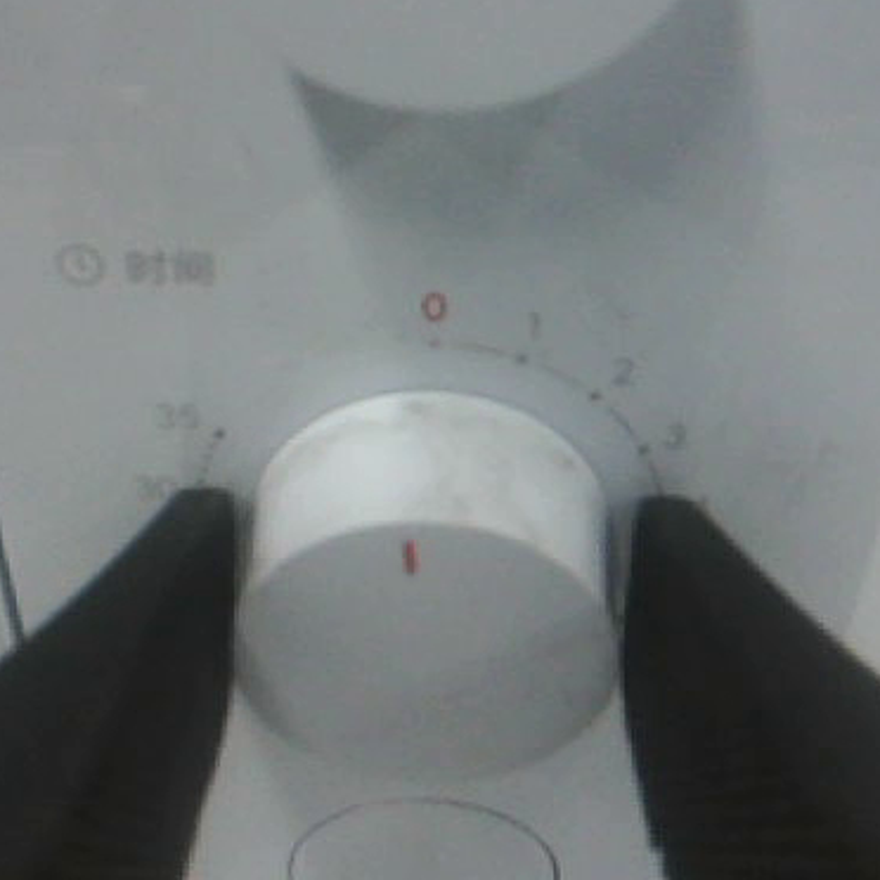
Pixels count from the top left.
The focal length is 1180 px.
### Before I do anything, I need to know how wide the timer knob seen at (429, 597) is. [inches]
About 1.3 inches.

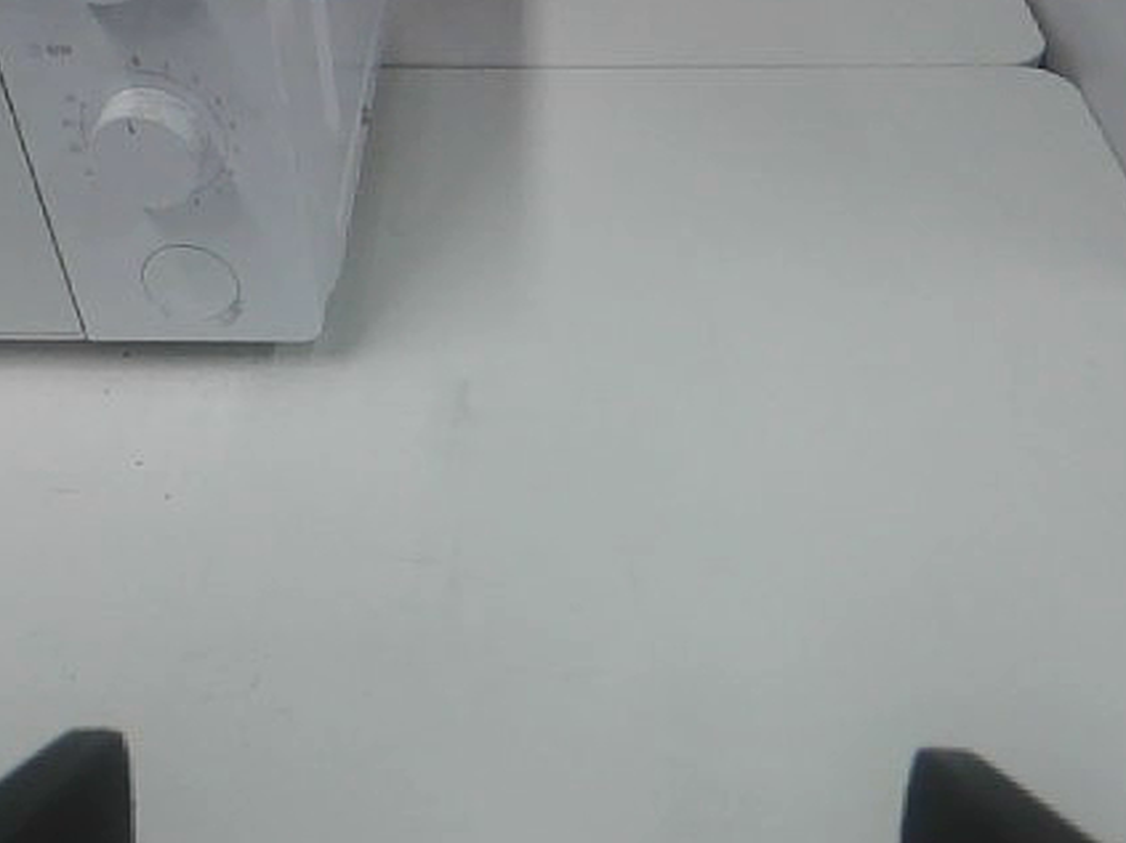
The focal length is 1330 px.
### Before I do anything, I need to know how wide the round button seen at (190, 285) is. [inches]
About 1.4 inches.

